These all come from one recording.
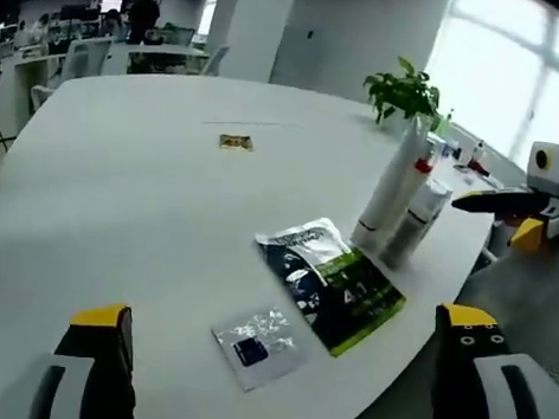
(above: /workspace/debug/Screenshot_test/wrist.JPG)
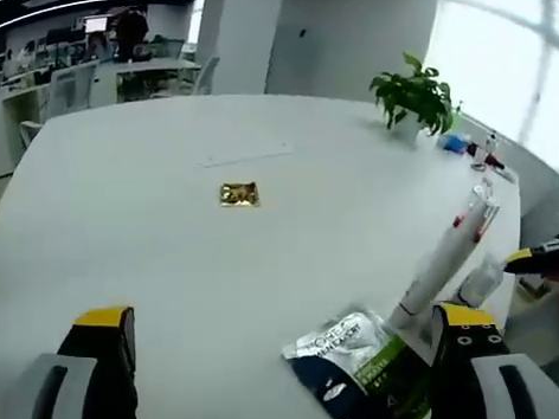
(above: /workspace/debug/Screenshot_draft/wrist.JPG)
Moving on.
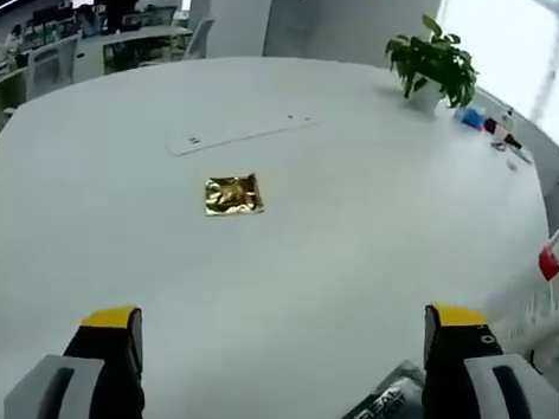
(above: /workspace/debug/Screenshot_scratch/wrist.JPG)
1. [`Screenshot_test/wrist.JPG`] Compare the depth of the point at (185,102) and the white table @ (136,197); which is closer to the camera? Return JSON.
{"value": "white table @ (136,197)"}
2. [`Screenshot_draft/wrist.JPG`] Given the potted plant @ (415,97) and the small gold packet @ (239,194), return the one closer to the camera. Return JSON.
{"value": "small gold packet"}
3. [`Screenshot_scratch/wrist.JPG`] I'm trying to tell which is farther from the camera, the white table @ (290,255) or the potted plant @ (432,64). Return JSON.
{"value": "potted plant"}
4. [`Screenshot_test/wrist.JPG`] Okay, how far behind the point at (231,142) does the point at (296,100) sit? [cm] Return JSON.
{"value_cm": 53.2}
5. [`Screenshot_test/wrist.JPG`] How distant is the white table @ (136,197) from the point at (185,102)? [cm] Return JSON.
{"value_cm": 45.4}
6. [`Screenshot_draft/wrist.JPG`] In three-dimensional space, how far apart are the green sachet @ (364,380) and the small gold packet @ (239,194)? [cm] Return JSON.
{"value_cm": 32.9}
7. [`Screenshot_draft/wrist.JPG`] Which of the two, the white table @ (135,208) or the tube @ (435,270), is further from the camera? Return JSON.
{"value": "white table"}
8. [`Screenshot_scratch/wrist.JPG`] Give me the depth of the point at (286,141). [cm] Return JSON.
{"value_cm": 40.2}
